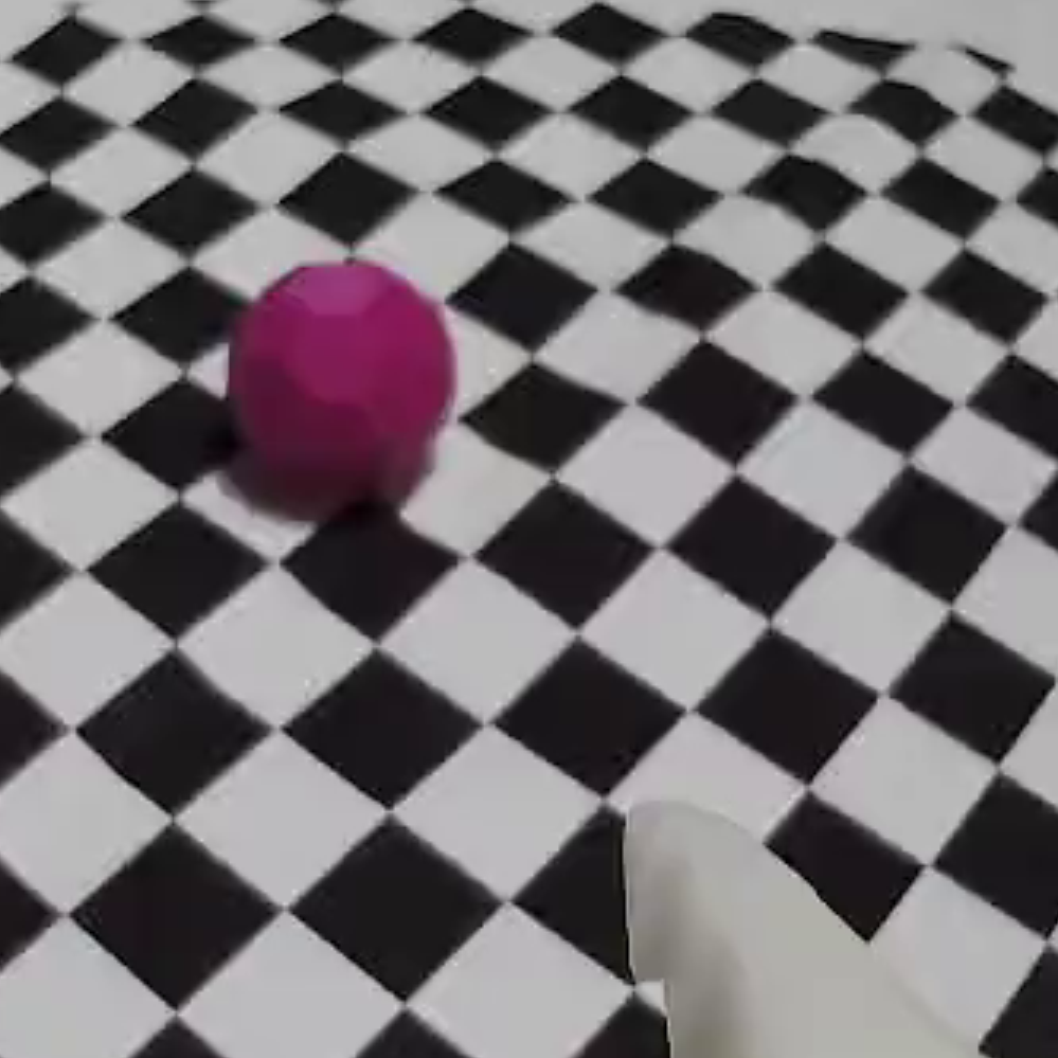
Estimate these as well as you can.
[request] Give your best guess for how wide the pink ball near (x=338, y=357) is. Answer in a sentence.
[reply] The pink ball near (x=338, y=357) measures 3 cm across.
